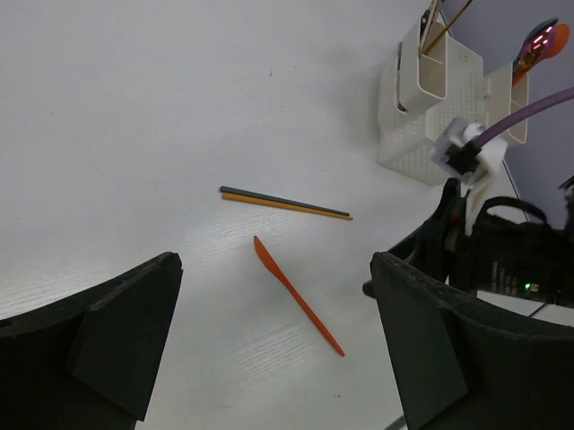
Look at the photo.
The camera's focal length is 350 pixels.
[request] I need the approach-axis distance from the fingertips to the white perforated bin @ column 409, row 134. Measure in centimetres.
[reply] ~32 centimetres
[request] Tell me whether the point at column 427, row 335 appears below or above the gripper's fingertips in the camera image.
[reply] below
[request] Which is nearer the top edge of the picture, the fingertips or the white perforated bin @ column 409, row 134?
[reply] the white perforated bin @ column 409, row 134
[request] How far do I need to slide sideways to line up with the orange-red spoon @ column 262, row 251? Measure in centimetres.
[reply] left 3 centimetres
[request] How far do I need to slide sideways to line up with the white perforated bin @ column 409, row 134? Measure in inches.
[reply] right 7 inches
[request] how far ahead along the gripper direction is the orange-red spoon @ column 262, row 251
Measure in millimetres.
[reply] ~159 millimetres
